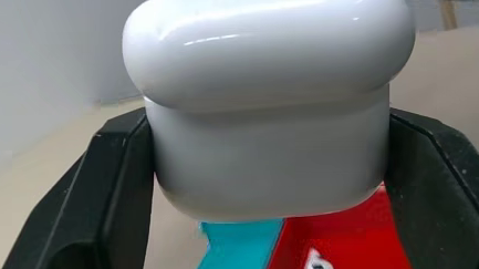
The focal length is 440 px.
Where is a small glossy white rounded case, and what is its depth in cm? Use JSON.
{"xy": [262, 81], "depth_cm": 7.4}
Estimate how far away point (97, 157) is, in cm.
7.4
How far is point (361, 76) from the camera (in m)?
0.074
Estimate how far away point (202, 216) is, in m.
0.092
